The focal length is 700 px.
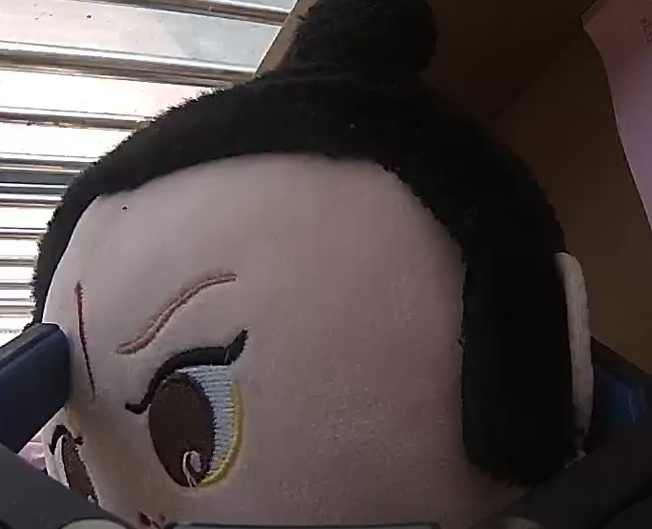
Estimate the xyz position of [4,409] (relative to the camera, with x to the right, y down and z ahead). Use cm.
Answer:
(-4.8, 2.3, 10.0)

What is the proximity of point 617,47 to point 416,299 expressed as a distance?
0.160 meters

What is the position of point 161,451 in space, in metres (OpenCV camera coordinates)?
(-0.026, 0.031, 0.113)

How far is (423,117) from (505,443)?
0.049 meters

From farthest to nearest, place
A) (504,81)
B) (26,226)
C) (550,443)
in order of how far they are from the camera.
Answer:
(26,226) > (504,81) > (550,443)

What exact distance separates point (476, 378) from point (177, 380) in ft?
0.152

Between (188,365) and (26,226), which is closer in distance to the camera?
(188,365)

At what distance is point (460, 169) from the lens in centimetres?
10.5

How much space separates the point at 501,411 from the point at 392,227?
0.102ft

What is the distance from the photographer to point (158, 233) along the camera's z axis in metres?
0.115

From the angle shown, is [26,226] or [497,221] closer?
[497,221]

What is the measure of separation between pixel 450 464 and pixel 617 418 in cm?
2.5

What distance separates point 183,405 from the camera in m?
0.111

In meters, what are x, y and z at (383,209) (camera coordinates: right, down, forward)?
(0.008, -0.008, 0.106)

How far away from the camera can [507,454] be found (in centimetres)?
9.8

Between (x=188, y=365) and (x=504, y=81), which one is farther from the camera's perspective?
(x=504, y=81)

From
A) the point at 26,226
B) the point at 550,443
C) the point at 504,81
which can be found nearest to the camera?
the point at 550,443

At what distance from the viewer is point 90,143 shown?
0.944 m

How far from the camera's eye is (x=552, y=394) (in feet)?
0.326

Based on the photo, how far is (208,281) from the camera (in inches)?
4.36

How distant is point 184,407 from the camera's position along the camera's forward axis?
11.1 centimetres

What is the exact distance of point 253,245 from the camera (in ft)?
0.358

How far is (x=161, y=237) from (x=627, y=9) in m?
0.180
